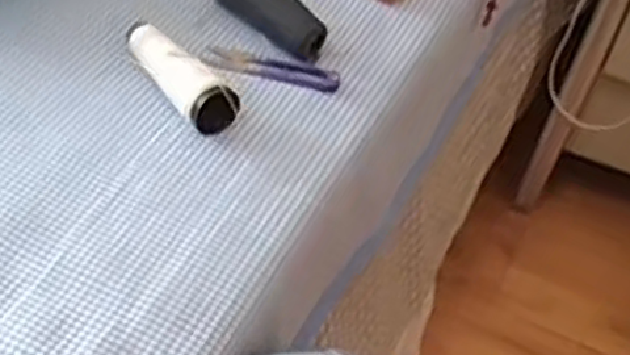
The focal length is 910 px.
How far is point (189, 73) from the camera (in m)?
0.617
